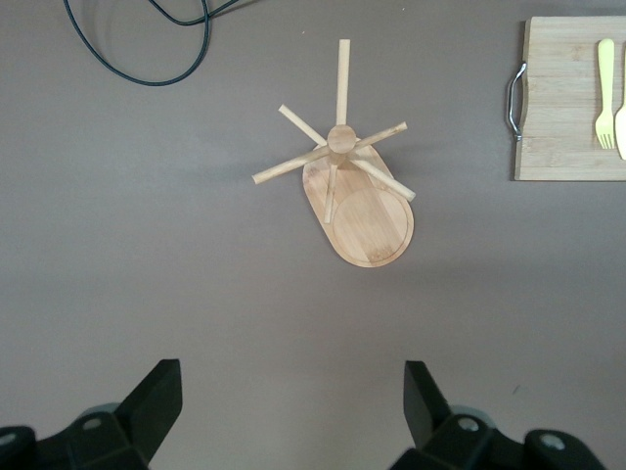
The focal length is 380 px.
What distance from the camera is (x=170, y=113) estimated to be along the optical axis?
598 mm

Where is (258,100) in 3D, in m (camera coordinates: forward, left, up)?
(0.594, 0.090, 0.218)

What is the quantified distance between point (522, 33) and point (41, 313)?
2.973 ft

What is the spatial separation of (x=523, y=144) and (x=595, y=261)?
0.235 m

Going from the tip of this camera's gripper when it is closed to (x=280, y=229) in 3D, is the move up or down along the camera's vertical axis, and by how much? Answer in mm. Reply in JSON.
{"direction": "up", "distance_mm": 78}

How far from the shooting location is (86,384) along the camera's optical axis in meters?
0.663

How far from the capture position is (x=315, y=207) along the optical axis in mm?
605

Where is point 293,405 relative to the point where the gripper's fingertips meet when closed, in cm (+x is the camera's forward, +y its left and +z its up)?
(49.9, 2.9, -23.0)

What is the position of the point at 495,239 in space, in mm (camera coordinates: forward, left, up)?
(618, -294, 0)

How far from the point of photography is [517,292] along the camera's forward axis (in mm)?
629

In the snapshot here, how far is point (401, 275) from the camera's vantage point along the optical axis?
628 millimetres

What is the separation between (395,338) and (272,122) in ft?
1.342

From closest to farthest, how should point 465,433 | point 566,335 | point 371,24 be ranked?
point 465,433 < point 371,24 < point 566,335

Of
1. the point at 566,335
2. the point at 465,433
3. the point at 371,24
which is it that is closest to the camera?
the point at 465,433

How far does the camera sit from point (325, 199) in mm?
602

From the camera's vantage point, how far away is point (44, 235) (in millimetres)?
627

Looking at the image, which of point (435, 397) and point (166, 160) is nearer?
point (435, 397)

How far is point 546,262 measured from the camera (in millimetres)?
622

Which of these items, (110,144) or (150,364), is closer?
(110,144)

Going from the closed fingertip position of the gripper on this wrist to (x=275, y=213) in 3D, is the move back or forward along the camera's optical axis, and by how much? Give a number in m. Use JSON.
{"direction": "forward", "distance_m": 0.453}

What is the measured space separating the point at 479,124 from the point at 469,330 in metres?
0.338

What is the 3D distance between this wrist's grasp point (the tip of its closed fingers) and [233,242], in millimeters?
481

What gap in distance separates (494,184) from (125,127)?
1.961 ft

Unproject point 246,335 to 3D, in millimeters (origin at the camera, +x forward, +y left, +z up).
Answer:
(646, 118, -164)

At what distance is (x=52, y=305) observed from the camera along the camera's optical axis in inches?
25.33

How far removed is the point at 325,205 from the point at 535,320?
1.334ft

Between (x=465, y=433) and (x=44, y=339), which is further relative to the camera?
(x=44, y=339)
